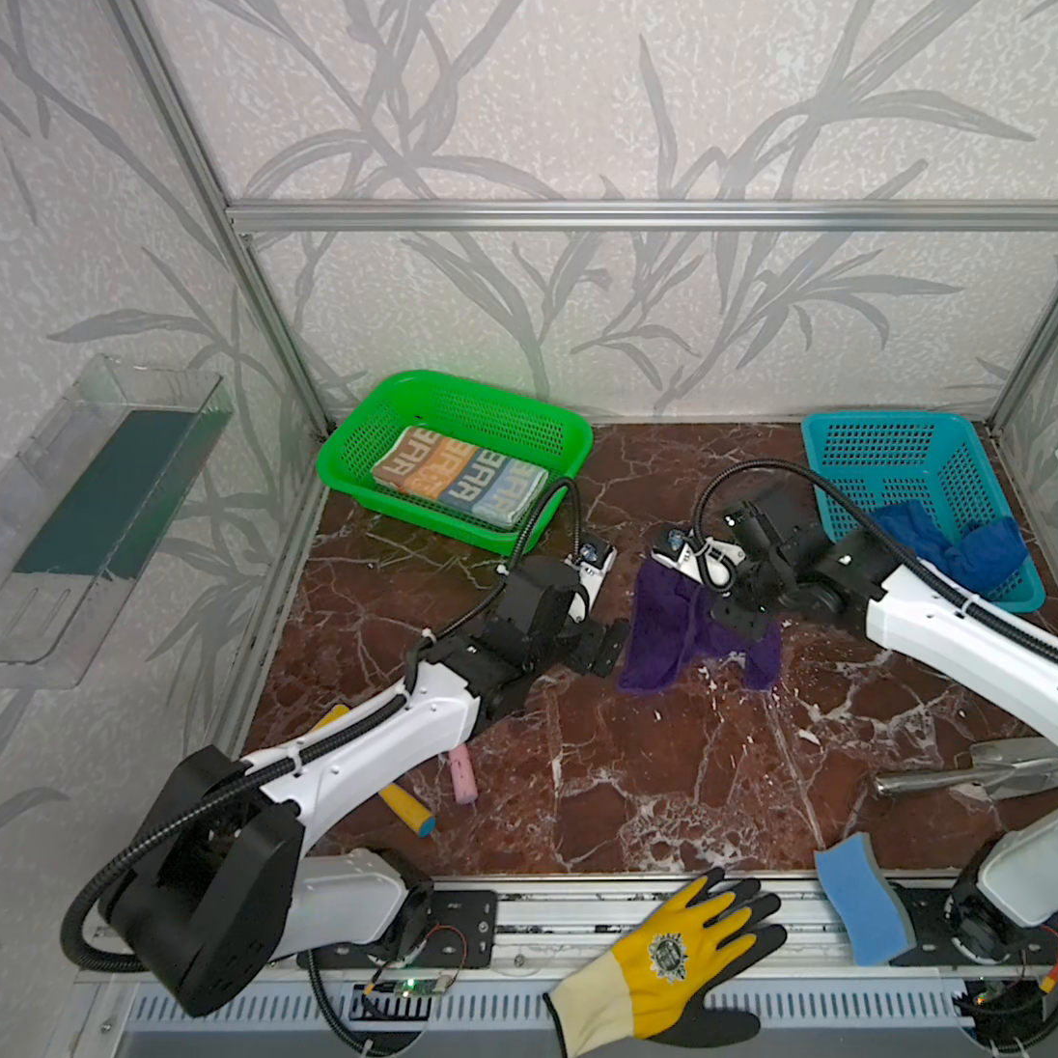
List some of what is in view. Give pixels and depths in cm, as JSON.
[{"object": "yellow black work glove", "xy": [658, 985], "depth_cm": 70.4}, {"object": "blue sponge", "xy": [872, 911], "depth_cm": 73.1}, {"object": "green circuit board", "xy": [377, 1001], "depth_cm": 73.7}]
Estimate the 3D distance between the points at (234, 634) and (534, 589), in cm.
62.4
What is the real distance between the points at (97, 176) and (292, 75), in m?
0.245
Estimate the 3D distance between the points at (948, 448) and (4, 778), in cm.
121.6
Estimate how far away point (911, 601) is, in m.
0.535
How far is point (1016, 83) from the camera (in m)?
0.868
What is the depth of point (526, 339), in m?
1.153
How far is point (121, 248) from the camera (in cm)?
79.9
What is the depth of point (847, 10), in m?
0.805
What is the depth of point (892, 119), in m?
0.897
